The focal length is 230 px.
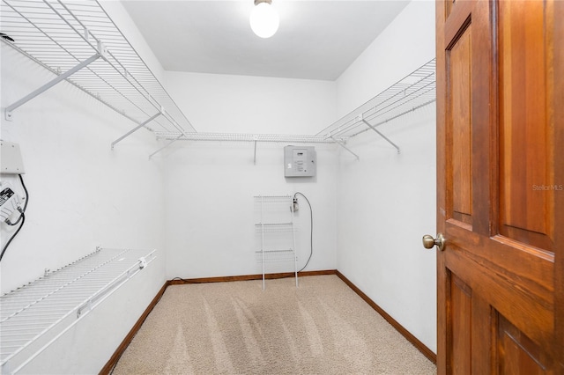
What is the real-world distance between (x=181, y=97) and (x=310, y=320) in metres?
2.75

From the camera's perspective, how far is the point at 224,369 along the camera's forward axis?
59.8 inches

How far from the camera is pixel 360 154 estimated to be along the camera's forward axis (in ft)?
8.31

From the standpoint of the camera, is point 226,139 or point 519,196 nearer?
point 519,196

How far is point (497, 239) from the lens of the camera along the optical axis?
2.01ft

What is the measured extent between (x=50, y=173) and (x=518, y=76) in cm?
174

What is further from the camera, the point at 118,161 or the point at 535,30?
the point at 118,161

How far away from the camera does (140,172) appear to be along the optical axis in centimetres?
209

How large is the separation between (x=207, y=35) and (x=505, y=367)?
8.78ft

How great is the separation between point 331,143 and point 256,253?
1732 millimetres

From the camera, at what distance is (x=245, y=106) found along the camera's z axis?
2.88 meters

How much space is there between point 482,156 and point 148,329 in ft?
8.04

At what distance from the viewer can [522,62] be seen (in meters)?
0.54

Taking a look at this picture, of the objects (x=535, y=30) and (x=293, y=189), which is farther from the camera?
(x=293, y=189)

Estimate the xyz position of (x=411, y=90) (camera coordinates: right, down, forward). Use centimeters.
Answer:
(98, -73, 176)

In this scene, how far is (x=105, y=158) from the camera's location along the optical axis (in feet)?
5.06

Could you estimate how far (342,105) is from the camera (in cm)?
290

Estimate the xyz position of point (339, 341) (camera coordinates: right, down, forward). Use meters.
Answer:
(0.44, 1.17, 1.77)

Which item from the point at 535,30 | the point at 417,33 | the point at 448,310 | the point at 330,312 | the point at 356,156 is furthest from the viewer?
the point at 356,156

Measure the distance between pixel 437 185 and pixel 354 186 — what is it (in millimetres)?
1701

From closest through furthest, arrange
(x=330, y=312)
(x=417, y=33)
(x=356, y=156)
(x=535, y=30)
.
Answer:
(x=535, y=30)
(x=417, y=33)
(x=330, y=312)
(x=356, y=156)

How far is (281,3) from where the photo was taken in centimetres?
173

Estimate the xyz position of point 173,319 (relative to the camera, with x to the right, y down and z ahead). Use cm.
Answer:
(-97, 117, 208)
